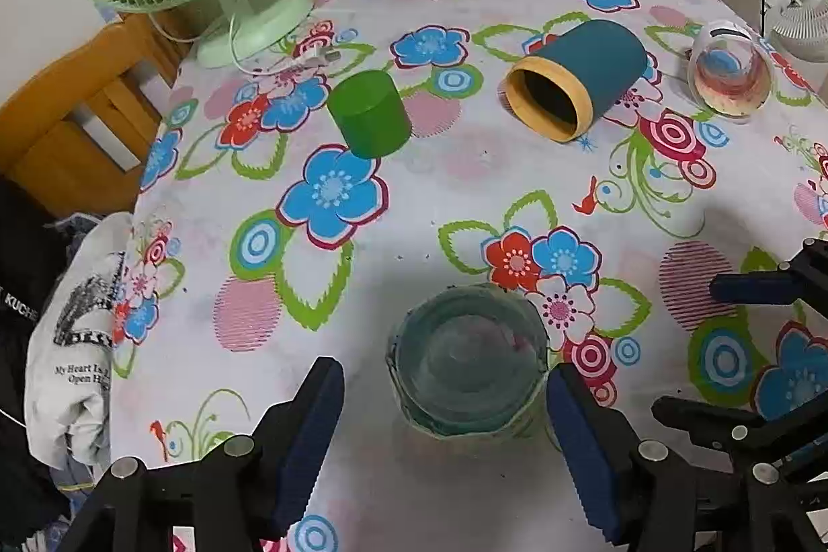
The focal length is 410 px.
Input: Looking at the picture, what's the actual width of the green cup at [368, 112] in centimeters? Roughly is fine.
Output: 5 cm.
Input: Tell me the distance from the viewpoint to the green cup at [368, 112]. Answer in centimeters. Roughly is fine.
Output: 26 cm.
